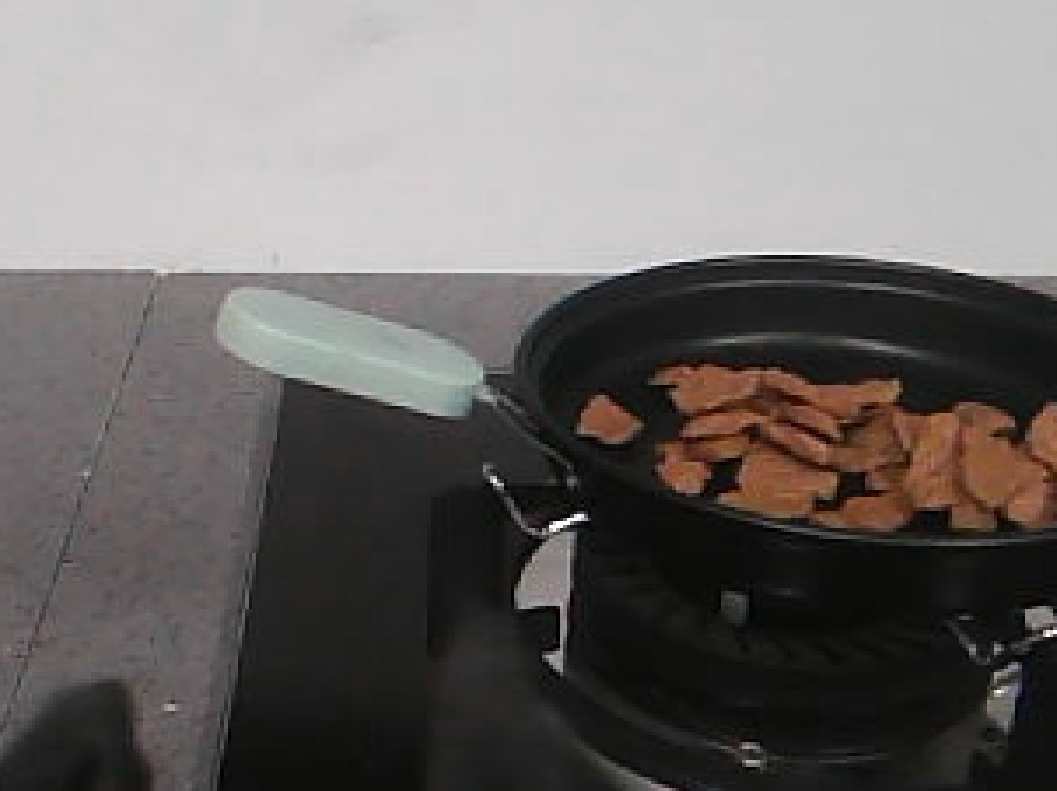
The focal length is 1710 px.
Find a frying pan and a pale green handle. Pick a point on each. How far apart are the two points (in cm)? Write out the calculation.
Frying pan: at (831, 320), depth ≈ 50.2 cm
Pale green handle: at (295, 337), depth ≈ 38.7 cm
Offset across the image ≈ 15.5 cm
Depth offset = 50.2 − 38.7 = 11.5 cm
Straight-line distance = √(offset across the image² + depth offset²) = √(15.5² + 11.5²) = 19.3 cm
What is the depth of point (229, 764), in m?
0.44
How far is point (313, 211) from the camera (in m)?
0.71
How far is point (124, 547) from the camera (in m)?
0.54
